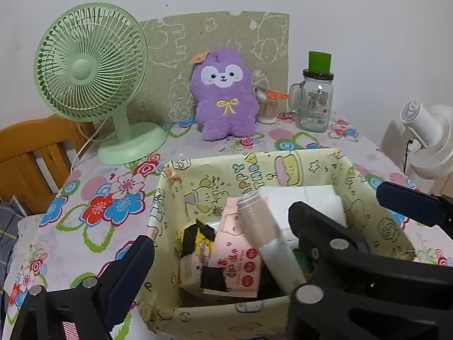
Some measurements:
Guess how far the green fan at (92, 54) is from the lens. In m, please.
0.238 meters

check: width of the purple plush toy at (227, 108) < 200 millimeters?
Yes

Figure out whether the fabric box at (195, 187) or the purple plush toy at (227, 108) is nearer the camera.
The fabric box

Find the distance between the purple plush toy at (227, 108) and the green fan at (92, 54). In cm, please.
27.9 centimeters

